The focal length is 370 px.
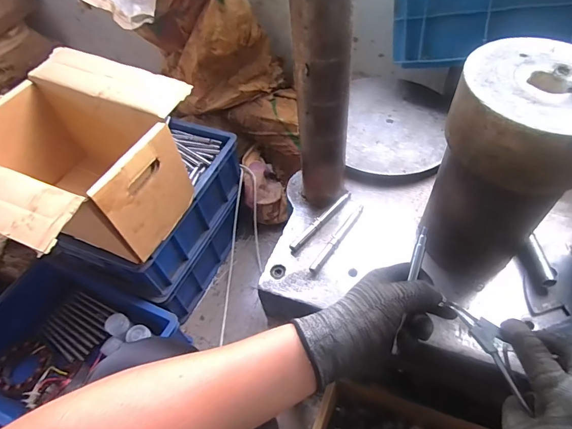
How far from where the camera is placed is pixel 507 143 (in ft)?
0.966

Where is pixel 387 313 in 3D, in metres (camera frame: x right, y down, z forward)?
(0.092, 0.089, 0.321)

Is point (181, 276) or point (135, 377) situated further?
point (181, 276)

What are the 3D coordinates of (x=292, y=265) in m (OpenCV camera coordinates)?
(0.011, 0.071, 0.514)

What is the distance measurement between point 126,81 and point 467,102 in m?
0.615

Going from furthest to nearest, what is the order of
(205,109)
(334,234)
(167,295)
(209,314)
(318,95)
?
1. (205,109)
2. (209,314)
3. (167,295)
4. (334,234)
5. (318,95)

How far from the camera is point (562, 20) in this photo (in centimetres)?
52.1

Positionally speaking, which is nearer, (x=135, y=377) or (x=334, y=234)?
(x=135, y=377)

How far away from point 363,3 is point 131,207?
2.417 ft

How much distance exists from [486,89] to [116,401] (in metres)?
0.398

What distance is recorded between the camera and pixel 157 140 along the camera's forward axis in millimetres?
650

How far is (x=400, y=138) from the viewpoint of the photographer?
2.021 ft

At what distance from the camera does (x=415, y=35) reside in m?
0.621

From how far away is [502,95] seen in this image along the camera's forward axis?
300 mm

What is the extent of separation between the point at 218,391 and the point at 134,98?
56.2 cm

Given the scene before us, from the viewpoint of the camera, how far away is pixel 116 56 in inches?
59.27

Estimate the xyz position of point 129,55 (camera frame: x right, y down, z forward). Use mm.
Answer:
(-604, -618, 1510)

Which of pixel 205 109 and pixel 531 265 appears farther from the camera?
pixel 205 109

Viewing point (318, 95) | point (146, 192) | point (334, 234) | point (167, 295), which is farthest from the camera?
point (167, 295)

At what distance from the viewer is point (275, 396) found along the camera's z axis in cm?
31.6

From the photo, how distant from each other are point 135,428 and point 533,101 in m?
0.412

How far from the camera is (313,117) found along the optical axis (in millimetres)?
446
